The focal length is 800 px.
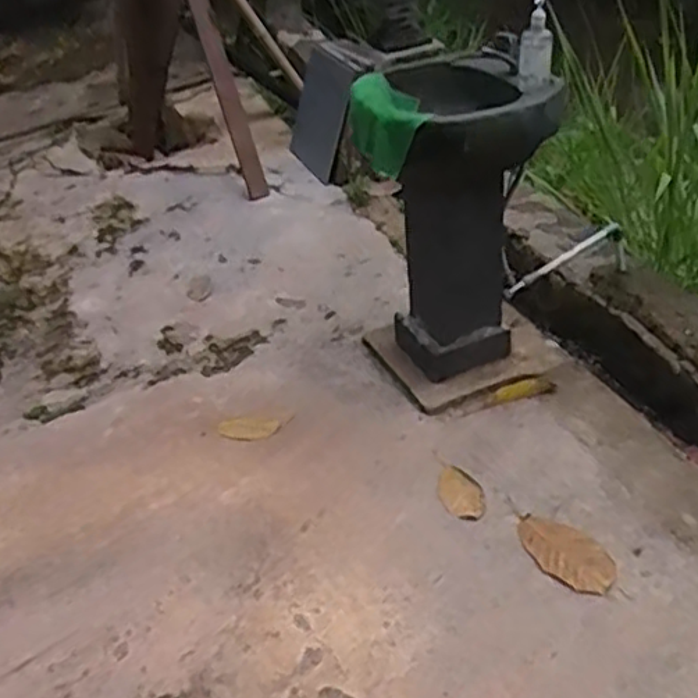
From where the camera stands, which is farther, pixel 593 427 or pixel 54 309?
pixel 54 309

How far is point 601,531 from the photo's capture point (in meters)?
1.78

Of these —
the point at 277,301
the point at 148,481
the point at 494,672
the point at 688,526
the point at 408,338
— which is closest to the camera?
the point at 494,672

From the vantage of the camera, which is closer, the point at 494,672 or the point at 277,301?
the point at 494,672

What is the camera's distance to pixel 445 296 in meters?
2.15

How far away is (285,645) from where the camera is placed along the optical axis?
1647mm

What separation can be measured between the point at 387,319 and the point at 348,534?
2.607ft

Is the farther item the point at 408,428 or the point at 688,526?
the point at 408,428

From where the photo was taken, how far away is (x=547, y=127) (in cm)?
174.3

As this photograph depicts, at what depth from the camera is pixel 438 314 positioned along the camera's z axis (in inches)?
85.95

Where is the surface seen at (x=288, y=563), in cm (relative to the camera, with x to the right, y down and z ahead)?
(-13.5, 48.0, 180.5)

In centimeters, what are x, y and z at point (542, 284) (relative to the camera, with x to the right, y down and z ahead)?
(56.5, -18.8, 232.4)

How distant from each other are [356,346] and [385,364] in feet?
0.45

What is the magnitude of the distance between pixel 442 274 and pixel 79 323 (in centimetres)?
125.8

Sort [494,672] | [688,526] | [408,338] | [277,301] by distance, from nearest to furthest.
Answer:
[494,672] → [688,526] → [408,338] → [277,301]

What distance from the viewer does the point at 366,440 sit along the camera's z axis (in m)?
2.10

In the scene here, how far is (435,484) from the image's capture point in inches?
76.62

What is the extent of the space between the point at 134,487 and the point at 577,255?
1356 mm

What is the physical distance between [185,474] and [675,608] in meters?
1.16

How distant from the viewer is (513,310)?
233.8cm

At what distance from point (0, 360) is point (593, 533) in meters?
1.85

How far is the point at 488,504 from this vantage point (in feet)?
6.15

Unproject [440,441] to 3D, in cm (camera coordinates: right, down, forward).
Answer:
(23.3, 23.6, 205.2)
